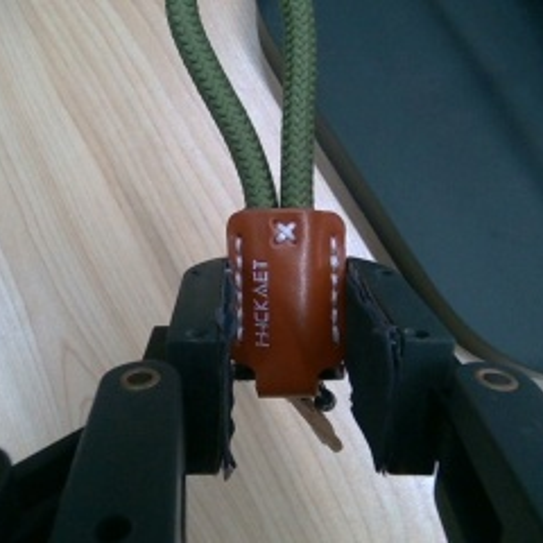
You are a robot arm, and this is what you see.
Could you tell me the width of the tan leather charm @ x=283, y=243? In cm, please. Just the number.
1.9
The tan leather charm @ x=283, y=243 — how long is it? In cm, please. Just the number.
3.3
